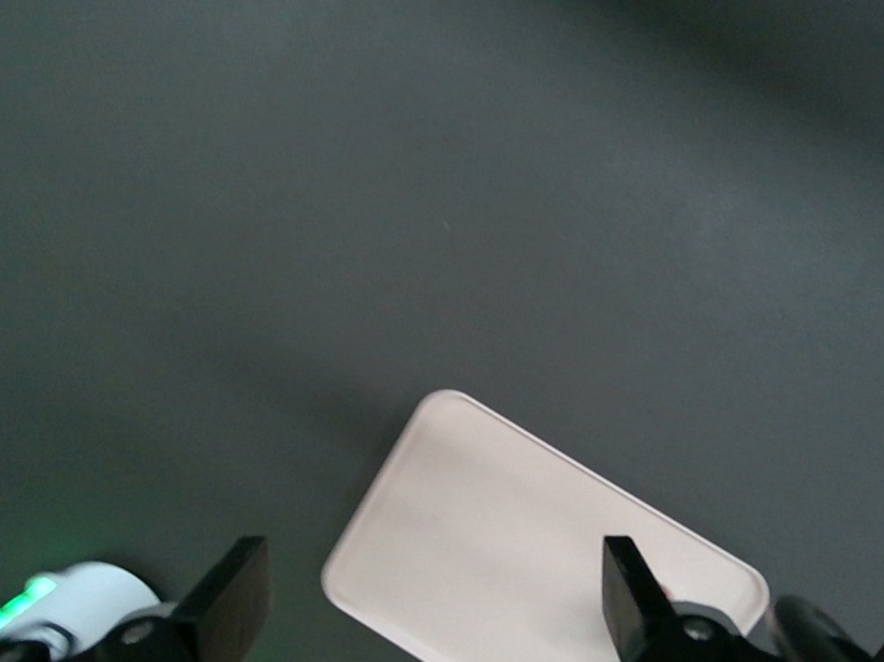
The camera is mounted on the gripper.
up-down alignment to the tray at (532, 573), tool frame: Down by 22 cm.
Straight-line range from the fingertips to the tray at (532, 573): 44 cm.
